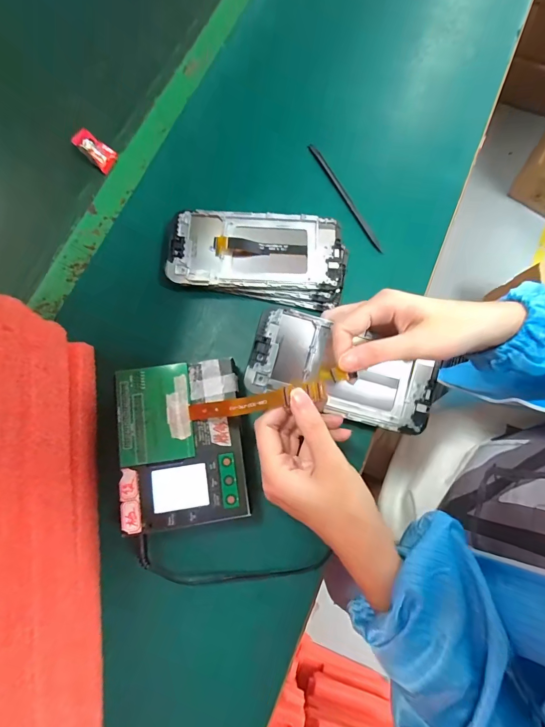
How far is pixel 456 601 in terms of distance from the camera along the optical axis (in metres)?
0.22

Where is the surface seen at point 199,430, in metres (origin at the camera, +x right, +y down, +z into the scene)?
(-0.057, 0.053, 0.269)

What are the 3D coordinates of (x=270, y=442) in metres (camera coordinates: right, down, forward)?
(-0.002, 0.057, 0.245)

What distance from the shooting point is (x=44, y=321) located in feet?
0.85

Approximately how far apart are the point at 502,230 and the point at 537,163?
520 mm

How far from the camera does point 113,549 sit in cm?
28.2

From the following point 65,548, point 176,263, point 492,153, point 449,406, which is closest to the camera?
point 65,548

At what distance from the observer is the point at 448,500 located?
0.33 m

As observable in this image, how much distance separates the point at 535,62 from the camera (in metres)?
1.19

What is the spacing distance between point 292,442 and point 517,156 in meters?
1.59

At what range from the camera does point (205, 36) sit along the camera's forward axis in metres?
0.38

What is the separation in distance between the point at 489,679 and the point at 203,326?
0.33 meters

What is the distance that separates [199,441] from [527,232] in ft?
6.04

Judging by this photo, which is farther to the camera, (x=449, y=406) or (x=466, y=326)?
(x=449, y=406)

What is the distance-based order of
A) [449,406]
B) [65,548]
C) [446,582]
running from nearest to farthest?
[446,582]
[65,548]
[449,406]

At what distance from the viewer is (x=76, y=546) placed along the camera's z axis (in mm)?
255

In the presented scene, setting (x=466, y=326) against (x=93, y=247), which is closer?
(x=466, y=326)

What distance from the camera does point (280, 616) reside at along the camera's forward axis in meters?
0.29

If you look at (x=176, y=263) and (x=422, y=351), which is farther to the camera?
(x=176, y=263)

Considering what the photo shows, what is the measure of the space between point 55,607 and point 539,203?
1.59 m

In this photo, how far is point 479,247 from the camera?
62.37 inches

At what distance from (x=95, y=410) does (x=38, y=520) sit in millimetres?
99

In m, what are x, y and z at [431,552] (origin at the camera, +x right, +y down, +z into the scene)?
(0.104, 0.124, 0.223)
